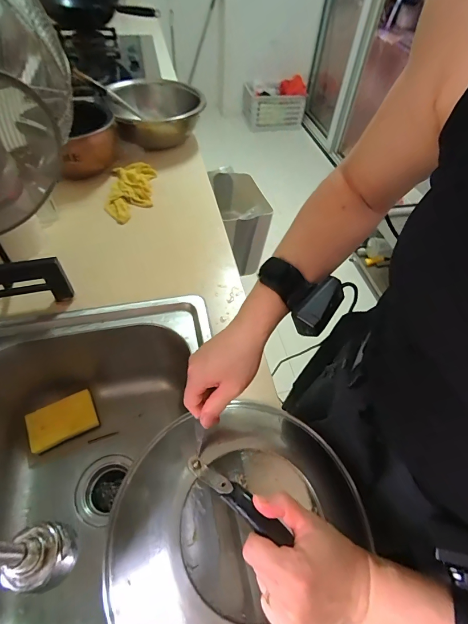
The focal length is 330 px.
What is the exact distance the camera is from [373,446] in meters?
0.353

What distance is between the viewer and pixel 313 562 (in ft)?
0.877

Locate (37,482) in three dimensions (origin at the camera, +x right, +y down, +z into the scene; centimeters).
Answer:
(-34.5, 29.9, 58.9)

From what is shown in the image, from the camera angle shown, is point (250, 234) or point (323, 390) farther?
point (250, 234)

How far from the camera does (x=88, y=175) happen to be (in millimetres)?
789

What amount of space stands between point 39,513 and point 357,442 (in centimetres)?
53.7

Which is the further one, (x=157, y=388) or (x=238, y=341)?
(x=157, y=388)

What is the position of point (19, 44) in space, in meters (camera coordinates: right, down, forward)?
(-0.196, -0.245, 0.293)

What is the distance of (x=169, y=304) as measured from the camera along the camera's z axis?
1.900ft

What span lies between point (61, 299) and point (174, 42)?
99.68 inches

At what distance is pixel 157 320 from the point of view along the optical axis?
0.565 m

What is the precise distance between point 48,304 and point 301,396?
46.7 centimetres

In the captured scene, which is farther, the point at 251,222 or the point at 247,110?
the point at 247,110

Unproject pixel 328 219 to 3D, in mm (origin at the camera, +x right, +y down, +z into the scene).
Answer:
(106, -105, 367)

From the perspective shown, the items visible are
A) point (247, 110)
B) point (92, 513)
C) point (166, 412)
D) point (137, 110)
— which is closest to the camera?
point (92, 513)

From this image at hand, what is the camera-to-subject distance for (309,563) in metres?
0.265

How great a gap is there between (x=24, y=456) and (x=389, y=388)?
0.629 m

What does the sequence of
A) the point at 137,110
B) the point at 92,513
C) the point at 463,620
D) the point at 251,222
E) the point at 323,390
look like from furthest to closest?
the point at 137,110
the point at 251,222
the point at 92,513
the point at 323,390
the point at 463,620

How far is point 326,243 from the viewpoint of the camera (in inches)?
14.67

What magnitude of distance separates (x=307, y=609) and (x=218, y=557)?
0.169m

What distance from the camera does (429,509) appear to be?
0.296 meters

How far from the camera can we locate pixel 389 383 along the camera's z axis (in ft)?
1.163

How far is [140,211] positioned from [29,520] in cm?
61.5
